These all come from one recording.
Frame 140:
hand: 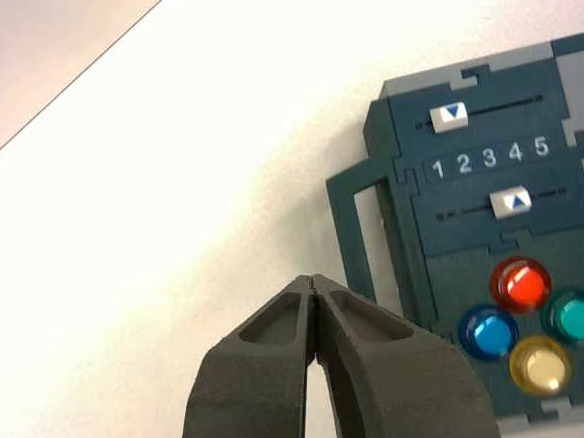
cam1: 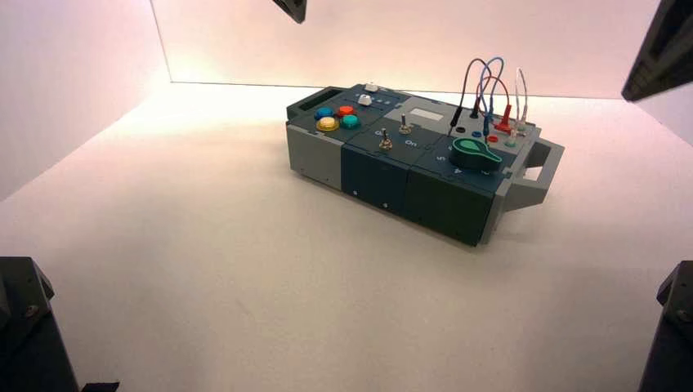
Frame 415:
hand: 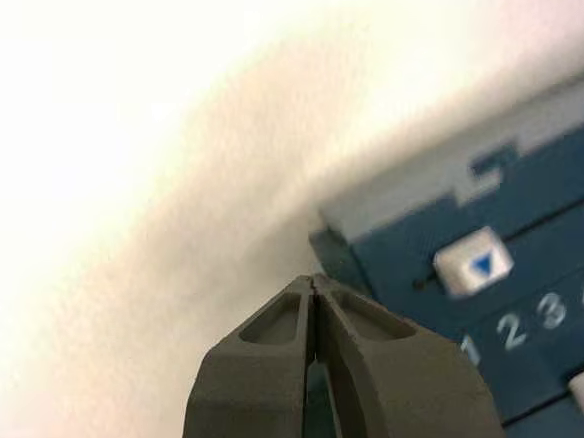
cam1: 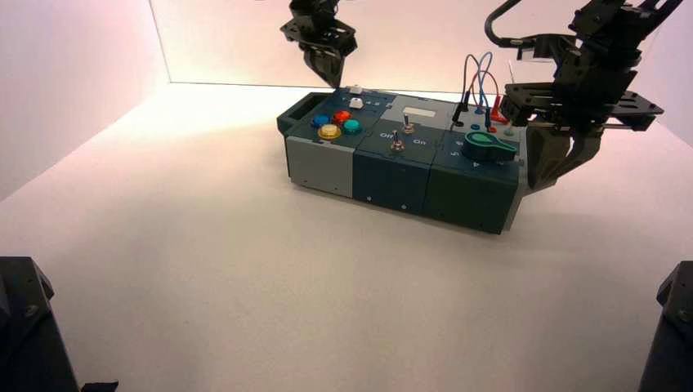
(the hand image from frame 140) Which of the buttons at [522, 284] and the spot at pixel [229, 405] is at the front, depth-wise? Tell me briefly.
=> the spot at pixel [229, 405]
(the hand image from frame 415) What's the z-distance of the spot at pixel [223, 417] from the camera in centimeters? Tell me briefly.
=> Maybe 6.9 centimeters.
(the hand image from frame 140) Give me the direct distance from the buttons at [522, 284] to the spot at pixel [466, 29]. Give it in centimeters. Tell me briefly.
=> Straight line: 21.1 centimeters.
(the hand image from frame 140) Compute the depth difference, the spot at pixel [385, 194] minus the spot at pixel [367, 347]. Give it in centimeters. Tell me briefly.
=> Roughly 19.2 centimeters farther from the camera.
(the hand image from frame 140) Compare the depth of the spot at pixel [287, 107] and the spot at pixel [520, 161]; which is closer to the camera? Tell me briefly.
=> Should be the spot at pixel [520, 161].
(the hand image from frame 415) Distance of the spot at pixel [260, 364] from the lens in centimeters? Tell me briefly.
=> The camera is 8.0 centimeters from the spot at pixel [260, 364].
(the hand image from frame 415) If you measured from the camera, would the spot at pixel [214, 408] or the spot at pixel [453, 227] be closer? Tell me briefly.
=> Should be the spot at pixel [214, 408].
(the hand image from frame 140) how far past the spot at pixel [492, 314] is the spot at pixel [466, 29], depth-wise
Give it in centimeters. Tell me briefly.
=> Something like 9.1 centimeters.
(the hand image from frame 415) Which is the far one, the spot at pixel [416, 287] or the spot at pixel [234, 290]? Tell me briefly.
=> That would be the spot at pixel [234, 290].
